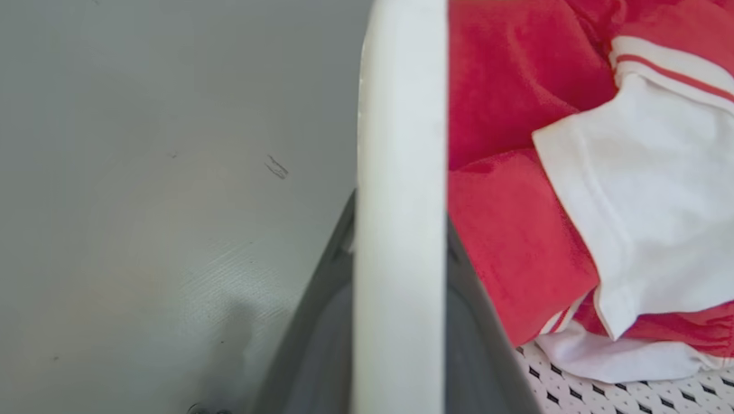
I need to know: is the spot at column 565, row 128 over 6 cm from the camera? Yep.
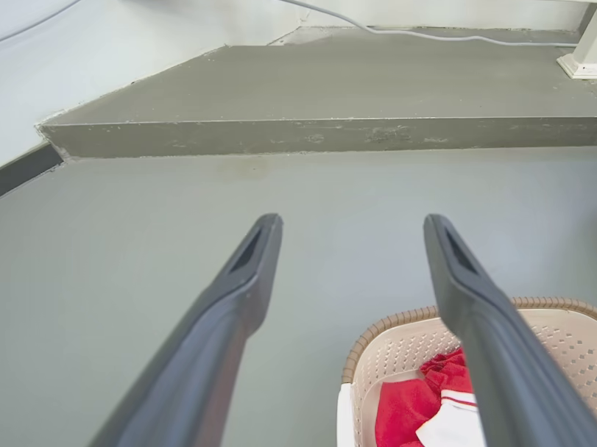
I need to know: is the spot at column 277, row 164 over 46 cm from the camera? Yep.
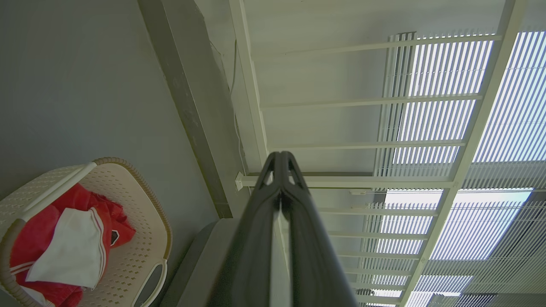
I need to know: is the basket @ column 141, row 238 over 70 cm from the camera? Nope.
